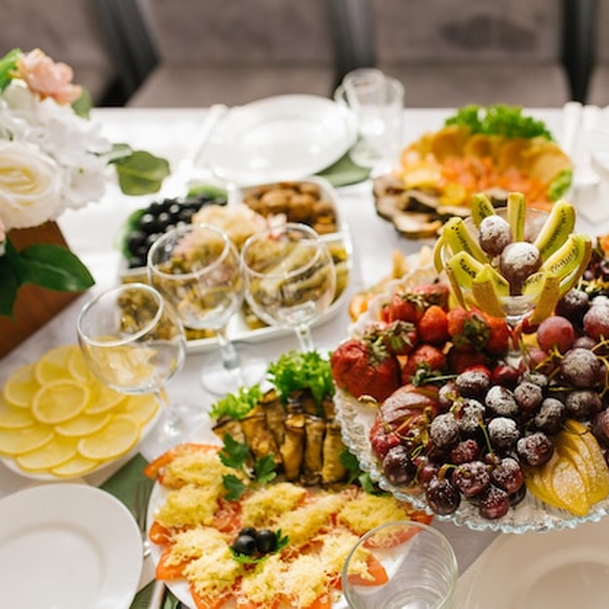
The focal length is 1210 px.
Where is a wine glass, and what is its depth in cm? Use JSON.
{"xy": [206, 297], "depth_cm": 120.2}
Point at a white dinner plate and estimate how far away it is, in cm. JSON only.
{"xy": [280, 139], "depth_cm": 158.8}
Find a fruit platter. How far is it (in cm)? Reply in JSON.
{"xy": [523, 389], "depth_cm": 104.3}
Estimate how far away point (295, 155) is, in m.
1.559
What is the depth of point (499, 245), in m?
1.105
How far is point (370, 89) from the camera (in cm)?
155.9
